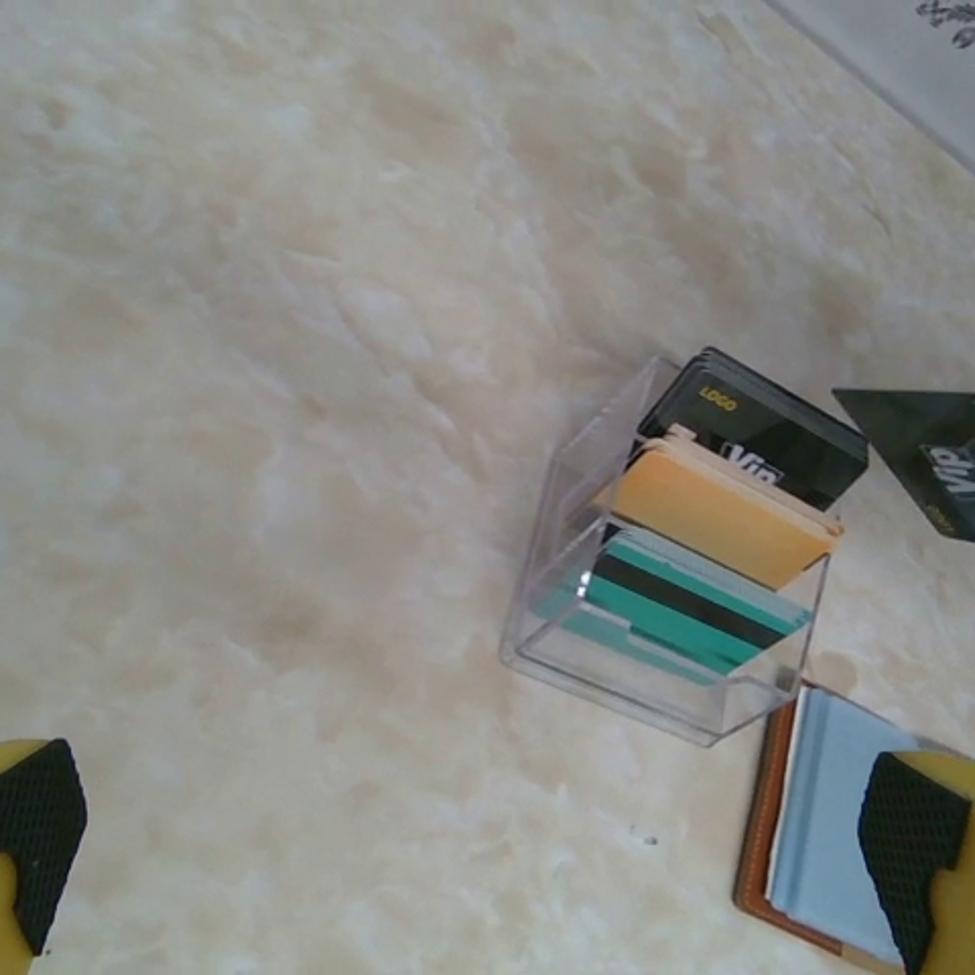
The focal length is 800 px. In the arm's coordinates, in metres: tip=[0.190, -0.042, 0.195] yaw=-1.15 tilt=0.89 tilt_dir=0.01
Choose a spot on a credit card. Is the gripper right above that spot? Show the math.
Credit card: pixel (752, 421)
Going straight down, the gripper lands at: (211, 777)
Gap right in the picture ≈ 0.173 m
Gap up in the picture ≈ 0.130 m
Picture right, in the arm's axes = (cos(yaw), sin(yaw)) = (cos(-1.15), sin(-1.15)) = (0.408, -0.913)
Picture up, in the arm's axes = (-sin(yaw), cos(yaw)) = (0.913, 0.408)
Move = gap right * picture right + gap up * picture up = 0.173 * (0.408, -0.913) + 0.130 * (0.913, 0.408) = (0.189, -0.105) m
Goal = tip + move = (0.190, -0.042) + (0.189, -0.105) = (0.379, -0.147) m
Distance to move = sqrt(0.189^2 + (-0.105)^2) = 0.216 m
Lined up (within 0.02 m)? 0.216 >= 0.02, so no
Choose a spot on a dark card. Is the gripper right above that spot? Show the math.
Dark card: pixel (955, 451)
Going straight down, the gripper lands at: (211, 777)
Gap right in the picture ≈ 0.193 m
Gap up in the picture ≈ 0.098 m
Picture right, in the arm's axes = (cos(yaw), sin(yaw)) = (cos(-1.15), sin(-1.15)) = (0.408, -0.913)
Picture up, in the arm's axes = (-sin(yaw), cos(yaw)) = (0.913, 0.408)
Move = gap right * picture right + gap up * picture up = 0.193 * (0.408, -0.913) + 0.098 * (0.913, 0.408) = (0.168, -0.136) m
Goal = tip + move = (0.190, -0.042) + (0.168, -0.136) = (0.358, -0.178) m
Distance to move = sqrt(0.168^2 + (-0.136)^2) = 0.216 m
Lined up (within 0.02 m)? 0.216 >= 0.02, so no
